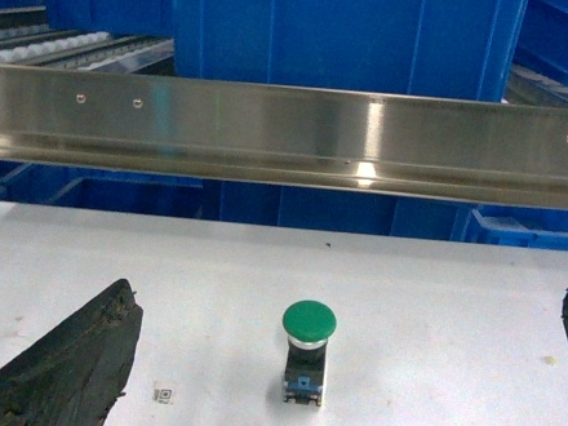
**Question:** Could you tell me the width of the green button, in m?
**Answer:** My estimate is 0.037 meters.

